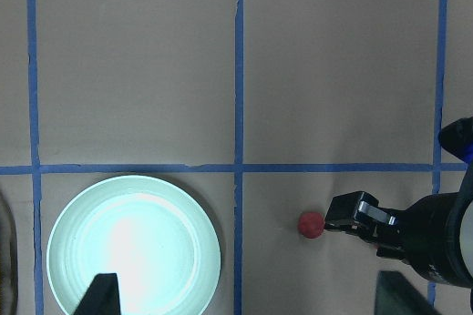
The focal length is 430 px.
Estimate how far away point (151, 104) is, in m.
0.50
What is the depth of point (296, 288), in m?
0.52
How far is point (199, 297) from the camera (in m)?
0.50
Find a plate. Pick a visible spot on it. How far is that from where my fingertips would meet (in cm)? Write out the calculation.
Where the fingertips would meet: at (246, 285), depth ≈ 15.9 cm
Plate: at (134, 259), depth ≈ 50.3 cm
Forward = object depth - fingertip depth = 50.3 - 15.9 = 34.4 cm
Right of the fingertips ≈ -10.8 cm
Down from the fingertips ≈ 5.2 cm
Straight-line distance = sqrt(forward^2 + right^2 + down^2) = sqrt(34.4^2 + (-10.8)^2 + 5.2^2) = 36.4 cm
